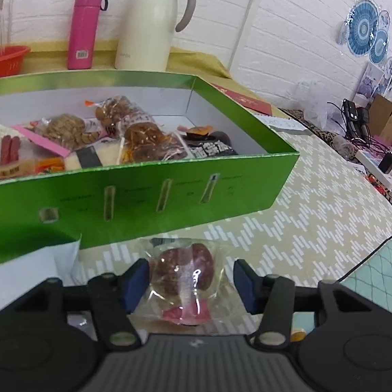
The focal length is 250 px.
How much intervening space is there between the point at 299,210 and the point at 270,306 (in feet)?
0.687

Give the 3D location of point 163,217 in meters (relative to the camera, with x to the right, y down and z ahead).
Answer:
(-0.023, 0.015, 0.180)

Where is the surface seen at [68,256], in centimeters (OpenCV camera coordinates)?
(-7.6, 3.6, 13.5)

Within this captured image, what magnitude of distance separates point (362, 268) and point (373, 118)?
1375 mm

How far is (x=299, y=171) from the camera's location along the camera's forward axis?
33.9 cm

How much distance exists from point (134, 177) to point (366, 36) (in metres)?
1.373

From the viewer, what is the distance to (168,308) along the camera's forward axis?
0.128 metres

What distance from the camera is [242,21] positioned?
0.646 meters

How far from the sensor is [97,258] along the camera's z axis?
0.532 feet

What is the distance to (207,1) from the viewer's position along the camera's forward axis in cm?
56.1

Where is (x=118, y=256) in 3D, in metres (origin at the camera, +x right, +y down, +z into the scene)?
(-0.054, 0.042, 0.168)

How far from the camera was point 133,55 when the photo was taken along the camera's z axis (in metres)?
0.501

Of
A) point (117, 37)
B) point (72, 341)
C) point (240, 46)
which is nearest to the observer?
point (72, 341)

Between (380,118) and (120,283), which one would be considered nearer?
(120,283)

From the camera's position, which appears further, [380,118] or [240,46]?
[380,118]

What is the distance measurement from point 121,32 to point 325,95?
0.810 m

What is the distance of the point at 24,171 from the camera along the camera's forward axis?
6.85 inches

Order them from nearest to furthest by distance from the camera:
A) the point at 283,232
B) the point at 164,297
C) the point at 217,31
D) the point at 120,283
the point at 120,283, the point at 164,297, the point at 283,232, the point at 217,31

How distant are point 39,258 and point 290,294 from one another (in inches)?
5.10

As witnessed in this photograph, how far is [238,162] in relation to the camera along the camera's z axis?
0.176 metres

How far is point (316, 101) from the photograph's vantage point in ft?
2.787

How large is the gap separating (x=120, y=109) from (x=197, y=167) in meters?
0.148

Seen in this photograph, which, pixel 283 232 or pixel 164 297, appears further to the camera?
pixel 283 232
